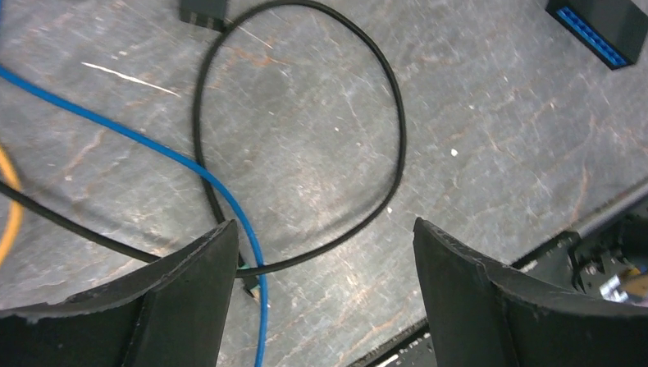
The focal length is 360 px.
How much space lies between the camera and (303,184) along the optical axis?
1.074 ft

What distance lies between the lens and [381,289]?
0.357 metres

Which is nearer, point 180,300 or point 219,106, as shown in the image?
point 180,300

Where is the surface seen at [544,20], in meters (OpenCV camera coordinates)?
(0.263, -0.194, 0.416)

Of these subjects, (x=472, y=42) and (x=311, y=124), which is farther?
(x=472, y=42)

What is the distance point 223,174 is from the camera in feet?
0.999

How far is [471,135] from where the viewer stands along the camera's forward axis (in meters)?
0.387

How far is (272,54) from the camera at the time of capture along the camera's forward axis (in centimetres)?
31.4

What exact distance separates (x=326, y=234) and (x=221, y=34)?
0.198 metres

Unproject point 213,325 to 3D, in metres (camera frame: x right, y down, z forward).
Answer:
(-0.036, 0.046, 0.115)

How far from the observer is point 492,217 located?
15.75 inches

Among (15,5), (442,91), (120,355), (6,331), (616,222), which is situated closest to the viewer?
(6,331)

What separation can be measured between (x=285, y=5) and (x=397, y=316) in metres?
0.319

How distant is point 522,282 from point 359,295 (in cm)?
28.1

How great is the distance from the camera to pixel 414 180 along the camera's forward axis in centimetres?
36.6

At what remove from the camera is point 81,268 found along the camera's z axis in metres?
0.273

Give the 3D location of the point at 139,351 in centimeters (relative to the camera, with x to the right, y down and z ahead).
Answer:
(-3.7, 3.4, 7.1)

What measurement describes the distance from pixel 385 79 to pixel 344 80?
45 mm

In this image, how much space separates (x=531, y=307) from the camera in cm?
6.3

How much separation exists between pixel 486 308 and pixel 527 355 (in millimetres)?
17

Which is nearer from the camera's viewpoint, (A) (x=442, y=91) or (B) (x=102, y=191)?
(B) (x=102, y=191)

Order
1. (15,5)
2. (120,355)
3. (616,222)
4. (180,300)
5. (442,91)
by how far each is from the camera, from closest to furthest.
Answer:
(120,355) < (180,300) < (15,5) < (442,91) < (616,222)

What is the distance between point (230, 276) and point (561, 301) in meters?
0.107
